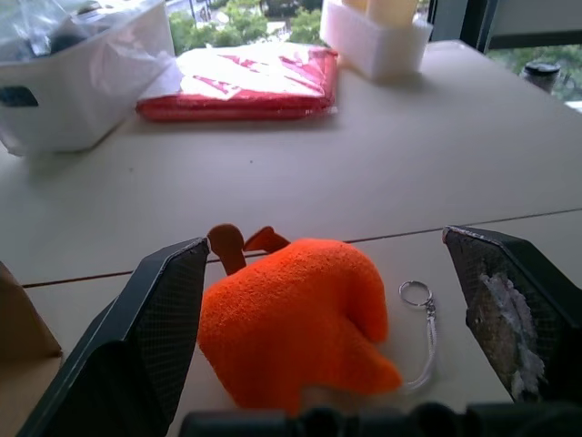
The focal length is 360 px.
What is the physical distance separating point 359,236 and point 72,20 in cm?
36.9

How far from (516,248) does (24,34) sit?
1.406ft

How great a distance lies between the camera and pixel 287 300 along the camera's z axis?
156 mm

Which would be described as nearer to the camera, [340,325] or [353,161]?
[340,325]

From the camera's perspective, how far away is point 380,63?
440 mm

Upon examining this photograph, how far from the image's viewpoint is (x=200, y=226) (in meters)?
0.263

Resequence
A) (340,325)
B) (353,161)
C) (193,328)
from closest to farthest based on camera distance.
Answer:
(193,328) → (340,325) → (353,161)

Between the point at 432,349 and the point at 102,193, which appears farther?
the point at 102,193

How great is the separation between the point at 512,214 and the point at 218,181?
0.231 metres

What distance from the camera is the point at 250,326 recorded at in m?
0.147

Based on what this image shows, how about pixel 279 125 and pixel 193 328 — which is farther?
pixel 279 125

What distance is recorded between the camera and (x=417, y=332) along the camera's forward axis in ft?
0.601

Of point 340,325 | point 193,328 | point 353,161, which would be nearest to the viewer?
point 193,328

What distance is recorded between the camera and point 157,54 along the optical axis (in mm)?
486

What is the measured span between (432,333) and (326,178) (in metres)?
0.158

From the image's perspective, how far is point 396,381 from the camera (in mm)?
162

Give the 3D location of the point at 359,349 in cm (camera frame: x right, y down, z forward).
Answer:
(3.4, 6.0, 16.4)

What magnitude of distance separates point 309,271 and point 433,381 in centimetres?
7.6

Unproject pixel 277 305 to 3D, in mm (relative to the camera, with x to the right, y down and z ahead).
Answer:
(-4, 37, 153)

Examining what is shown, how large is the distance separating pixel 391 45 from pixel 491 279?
1.403ft

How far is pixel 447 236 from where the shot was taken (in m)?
0.101

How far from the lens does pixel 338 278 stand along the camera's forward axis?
0.563 ft

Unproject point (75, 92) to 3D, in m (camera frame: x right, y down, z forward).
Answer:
(-0.203, -0.122, 0.342)
